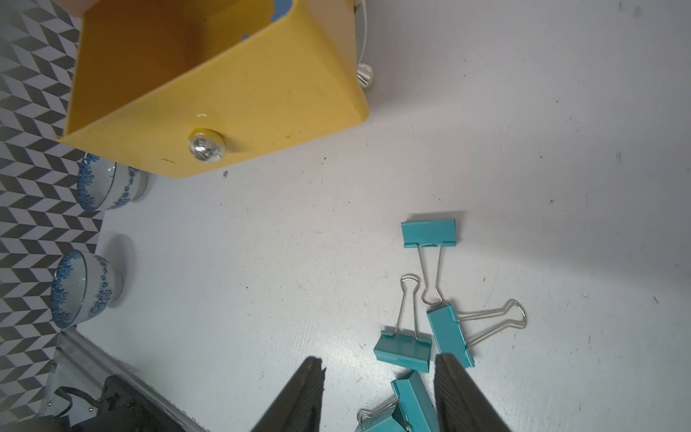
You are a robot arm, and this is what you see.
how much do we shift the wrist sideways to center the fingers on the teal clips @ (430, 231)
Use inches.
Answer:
right: 2.6 inches
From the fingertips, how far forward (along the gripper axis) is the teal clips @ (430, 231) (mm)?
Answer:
135 millimetres
